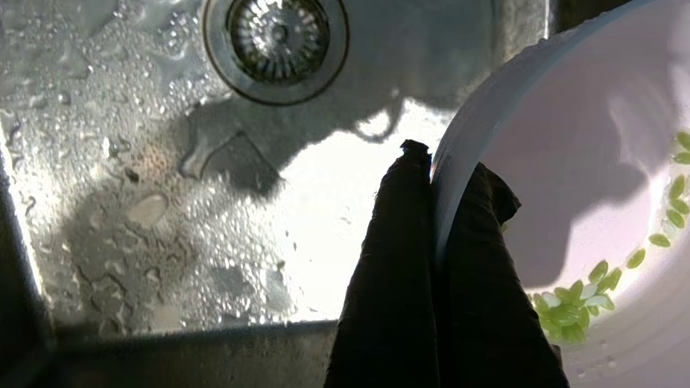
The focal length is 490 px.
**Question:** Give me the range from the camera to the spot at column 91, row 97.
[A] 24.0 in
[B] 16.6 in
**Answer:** B

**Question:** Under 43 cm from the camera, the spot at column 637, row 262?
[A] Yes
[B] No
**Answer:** A

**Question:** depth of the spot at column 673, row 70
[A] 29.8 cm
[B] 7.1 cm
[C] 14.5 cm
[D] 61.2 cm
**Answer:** C

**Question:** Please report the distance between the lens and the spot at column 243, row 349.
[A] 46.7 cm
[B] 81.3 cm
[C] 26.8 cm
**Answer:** A

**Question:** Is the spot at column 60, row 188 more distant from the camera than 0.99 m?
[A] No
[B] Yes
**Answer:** A

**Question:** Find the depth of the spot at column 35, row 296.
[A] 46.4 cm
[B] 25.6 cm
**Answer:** A

